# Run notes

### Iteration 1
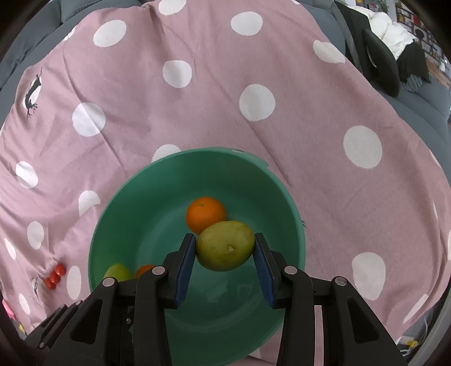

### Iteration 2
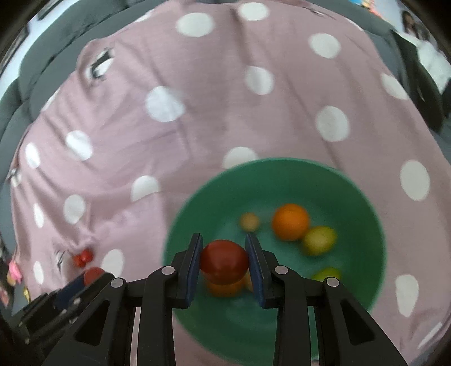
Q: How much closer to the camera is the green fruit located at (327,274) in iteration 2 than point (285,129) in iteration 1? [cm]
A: 11.4 centimetres
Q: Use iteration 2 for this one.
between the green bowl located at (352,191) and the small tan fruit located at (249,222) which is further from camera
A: The small tan fruit
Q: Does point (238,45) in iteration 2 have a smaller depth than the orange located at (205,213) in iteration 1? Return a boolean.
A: False
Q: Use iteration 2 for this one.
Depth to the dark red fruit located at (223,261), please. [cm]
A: Approx. 9.6 centimetres
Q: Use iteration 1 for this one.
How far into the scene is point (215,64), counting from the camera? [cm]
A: Approx. 26.2 centimetres
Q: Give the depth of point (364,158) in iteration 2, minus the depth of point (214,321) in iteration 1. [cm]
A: 7.7 centimetres
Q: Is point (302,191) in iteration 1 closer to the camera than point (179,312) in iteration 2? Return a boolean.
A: False
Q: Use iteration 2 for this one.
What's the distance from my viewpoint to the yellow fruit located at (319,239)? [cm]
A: Approx. 15.9 centimetres
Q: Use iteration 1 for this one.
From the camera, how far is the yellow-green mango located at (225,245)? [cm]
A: Approx. 9.9 centimetres
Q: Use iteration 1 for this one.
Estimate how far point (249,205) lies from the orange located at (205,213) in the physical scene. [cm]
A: Approx. 5.0 centimetres
